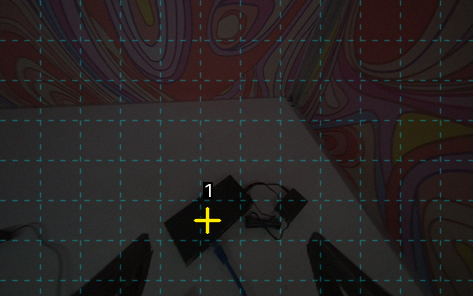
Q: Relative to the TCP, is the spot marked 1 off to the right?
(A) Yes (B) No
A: B
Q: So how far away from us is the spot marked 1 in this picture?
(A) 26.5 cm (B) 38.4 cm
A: A
